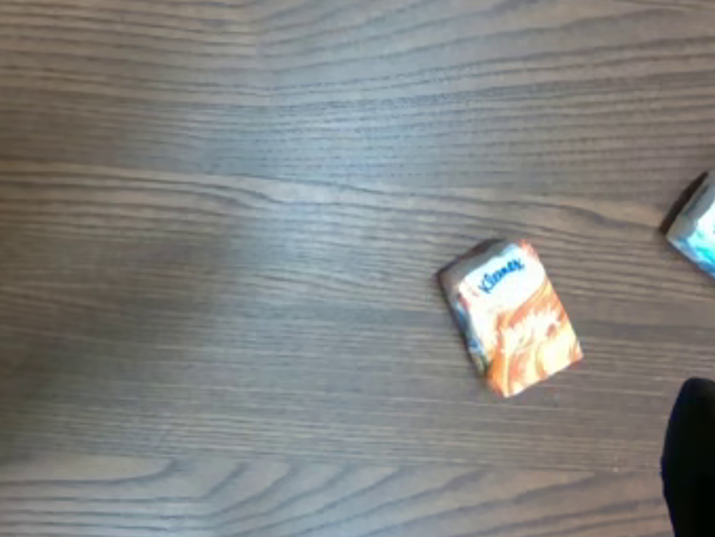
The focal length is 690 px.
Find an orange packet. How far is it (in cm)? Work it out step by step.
Pixel: (512, 320)
Edge pixels: (476, 249), (541, 380)
Apparent span = sqrt((541 - 476)^2 + (380 - 249)^2) = 146 px
Physical span ≈ 7.9 cm
Distance = focal length * physical span / apparent span = 690 * 7.9 / 146 = 37.3 cm
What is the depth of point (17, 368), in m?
0.382
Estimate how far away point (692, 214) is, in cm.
40.0
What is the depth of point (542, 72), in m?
0.410
